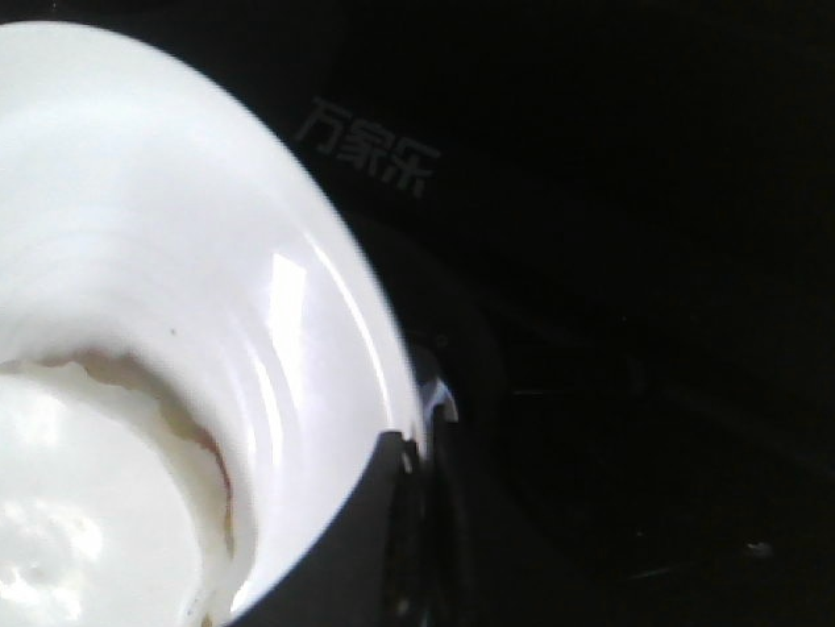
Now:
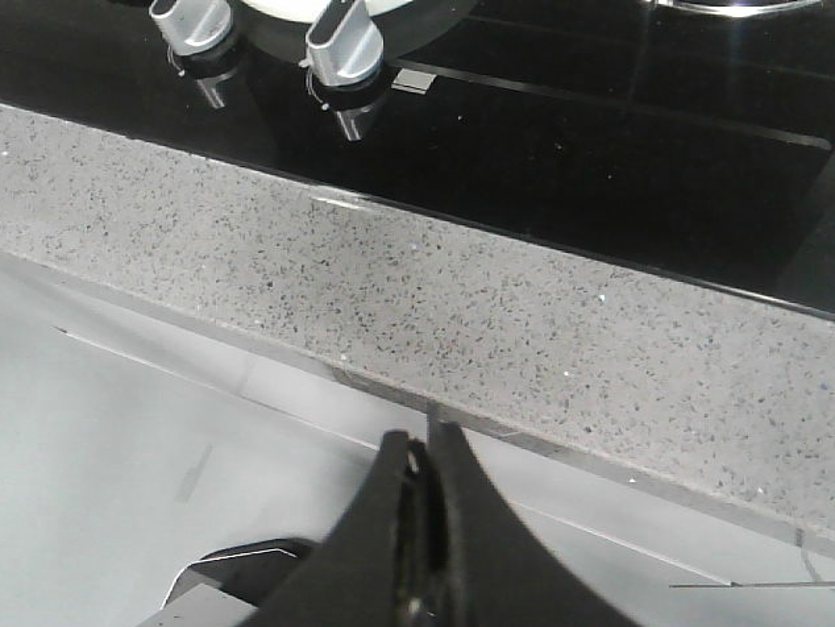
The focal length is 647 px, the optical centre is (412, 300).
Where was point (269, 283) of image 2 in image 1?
out of view
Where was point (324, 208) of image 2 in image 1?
out of view
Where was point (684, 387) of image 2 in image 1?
out of view
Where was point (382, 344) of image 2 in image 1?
out of view
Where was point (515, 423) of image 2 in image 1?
out of view
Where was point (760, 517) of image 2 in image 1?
out of view
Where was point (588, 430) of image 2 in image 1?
out of view
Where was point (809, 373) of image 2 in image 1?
out of view
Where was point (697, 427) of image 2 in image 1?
out of view
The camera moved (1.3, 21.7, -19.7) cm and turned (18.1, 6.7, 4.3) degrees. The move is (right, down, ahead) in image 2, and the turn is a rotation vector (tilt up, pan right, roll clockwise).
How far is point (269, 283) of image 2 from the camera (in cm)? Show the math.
Match in image 1: out of view, so can't triangulate
Estimated depth ≈ 31.9 cm
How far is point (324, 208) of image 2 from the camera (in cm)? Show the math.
Match in image 1: out of view, so can't triangulate
Estimated depth ≈ 33.0 cm
